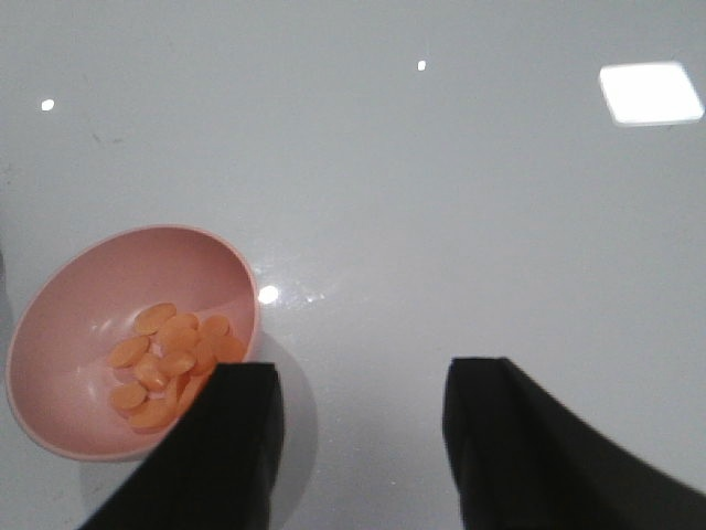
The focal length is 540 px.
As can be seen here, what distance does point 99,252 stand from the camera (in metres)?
0.32

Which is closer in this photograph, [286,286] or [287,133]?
[286,286]

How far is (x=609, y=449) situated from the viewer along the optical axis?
7.9 centimetres

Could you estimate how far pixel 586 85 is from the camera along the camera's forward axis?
0.44 metres

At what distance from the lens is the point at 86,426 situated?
0.943 ft

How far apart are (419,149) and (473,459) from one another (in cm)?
34.7

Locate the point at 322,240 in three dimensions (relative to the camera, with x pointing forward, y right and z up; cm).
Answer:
(37.6, -1.9, 0.8)

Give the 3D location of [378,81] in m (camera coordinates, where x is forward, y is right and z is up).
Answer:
(0.469, 0.025, 0.147)

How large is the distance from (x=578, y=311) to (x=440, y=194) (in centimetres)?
12.2

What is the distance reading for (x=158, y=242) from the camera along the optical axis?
328 mm

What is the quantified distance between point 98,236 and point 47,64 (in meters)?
0.25

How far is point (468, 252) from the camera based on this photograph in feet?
1.18

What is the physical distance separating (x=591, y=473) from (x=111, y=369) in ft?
1.01

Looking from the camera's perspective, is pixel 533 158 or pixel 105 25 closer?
pixel 533 158

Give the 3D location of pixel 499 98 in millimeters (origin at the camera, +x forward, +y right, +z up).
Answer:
(440, 120, 124)

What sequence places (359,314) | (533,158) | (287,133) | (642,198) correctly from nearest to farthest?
1. (359,314)
2. (642,198)
3. (533,158)
4. (287,133)

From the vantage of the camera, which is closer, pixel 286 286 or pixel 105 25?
pixel 286 286

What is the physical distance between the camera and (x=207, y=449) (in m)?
0.09

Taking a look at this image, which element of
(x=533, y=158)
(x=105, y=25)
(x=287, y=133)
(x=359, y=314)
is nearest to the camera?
(x=359, y=314)

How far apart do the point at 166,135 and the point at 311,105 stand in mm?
125

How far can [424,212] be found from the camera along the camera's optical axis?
1.252 ft

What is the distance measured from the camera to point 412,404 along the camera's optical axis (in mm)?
304

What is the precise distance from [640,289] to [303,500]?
0.23 metres
